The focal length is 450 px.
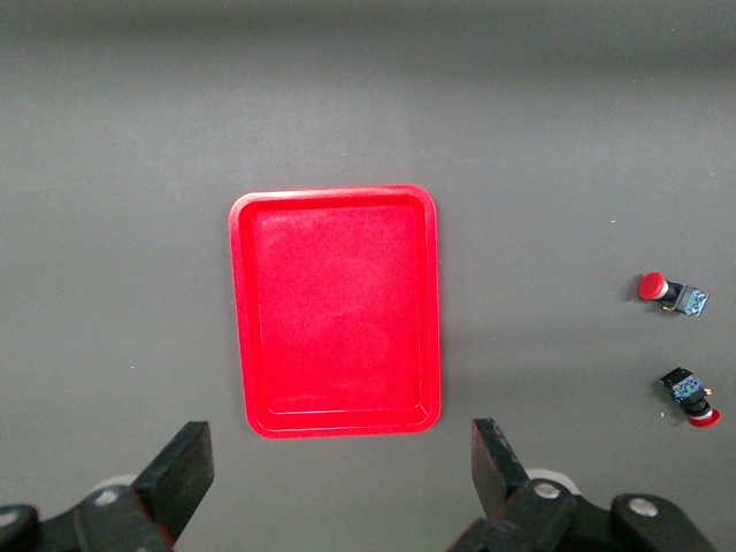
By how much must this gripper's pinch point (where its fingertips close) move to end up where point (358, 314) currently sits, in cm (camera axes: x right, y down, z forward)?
(-0.8, -1.6, 44.7)

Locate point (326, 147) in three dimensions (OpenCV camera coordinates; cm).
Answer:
(-5.9, -17.4, 58.2)

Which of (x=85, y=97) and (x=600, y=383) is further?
(x=600, y=383)

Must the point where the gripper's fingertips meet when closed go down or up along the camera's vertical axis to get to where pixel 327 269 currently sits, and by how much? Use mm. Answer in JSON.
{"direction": "up", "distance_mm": 77}

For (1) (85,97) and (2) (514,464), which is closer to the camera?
(2) (514,464)

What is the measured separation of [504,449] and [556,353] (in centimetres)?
54.6

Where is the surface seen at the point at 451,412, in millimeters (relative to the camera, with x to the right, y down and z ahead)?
(114, 187, 634)

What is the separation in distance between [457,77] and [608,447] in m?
0.561

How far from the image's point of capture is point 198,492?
0.460 feet

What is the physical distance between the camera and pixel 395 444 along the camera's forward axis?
25.19 inches

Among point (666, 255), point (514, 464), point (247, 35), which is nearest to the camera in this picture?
point (514, 464)

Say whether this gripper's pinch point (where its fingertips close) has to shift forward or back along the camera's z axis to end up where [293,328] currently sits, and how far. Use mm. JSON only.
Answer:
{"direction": "forward", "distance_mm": 450}

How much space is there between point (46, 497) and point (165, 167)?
1.684 feet

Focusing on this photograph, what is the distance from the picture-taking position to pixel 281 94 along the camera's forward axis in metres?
0.573

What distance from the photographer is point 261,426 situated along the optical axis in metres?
0.611

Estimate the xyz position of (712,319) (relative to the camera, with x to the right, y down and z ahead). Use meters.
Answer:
(0.477, 0.053, 0.618)

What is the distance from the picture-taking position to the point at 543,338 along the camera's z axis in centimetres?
62.0

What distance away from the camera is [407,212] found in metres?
0.591

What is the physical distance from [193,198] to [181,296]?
0.134 meters

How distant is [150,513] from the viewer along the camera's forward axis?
0.362 ft

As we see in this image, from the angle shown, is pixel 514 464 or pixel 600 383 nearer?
pixel 514 464

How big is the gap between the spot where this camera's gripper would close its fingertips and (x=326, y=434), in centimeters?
47.8

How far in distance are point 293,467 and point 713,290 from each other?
0.642 m

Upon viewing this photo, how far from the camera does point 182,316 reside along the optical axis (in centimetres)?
61.2

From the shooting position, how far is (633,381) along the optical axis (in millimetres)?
630

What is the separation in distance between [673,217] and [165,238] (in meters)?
0.687

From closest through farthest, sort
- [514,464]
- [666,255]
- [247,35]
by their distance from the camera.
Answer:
[514,464] < [247,35] < [666,255]
